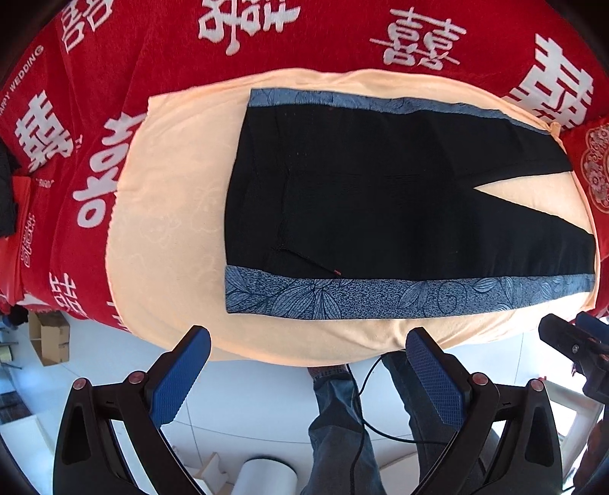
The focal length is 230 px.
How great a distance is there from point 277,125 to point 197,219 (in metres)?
0.178

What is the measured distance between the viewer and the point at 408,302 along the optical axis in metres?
0.268

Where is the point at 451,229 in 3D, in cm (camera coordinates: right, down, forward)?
(19.1, -3.9, 26.8)

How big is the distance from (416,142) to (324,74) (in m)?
0.227

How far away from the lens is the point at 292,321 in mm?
290

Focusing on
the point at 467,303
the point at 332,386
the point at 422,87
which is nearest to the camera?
the point at 467,303

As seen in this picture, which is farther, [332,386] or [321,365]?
[332,386]

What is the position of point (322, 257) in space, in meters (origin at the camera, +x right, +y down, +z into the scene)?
(0.018, -0.003, 0.269)

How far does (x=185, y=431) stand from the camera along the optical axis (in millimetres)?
708

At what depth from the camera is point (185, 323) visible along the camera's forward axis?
0.974 feet

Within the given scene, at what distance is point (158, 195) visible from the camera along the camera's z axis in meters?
0.304

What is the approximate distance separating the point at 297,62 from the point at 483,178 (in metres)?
0.392

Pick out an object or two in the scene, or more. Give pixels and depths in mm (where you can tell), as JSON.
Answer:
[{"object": "peach cloth", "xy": [166, 212], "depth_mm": 299}, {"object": "red cover", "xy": [114, 56]}]

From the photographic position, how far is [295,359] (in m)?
0.319

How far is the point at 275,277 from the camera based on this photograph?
0.856 feet

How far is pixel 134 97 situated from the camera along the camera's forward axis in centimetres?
31.8

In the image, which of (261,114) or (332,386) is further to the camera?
(332,386)

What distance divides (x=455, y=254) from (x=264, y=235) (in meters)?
0.245
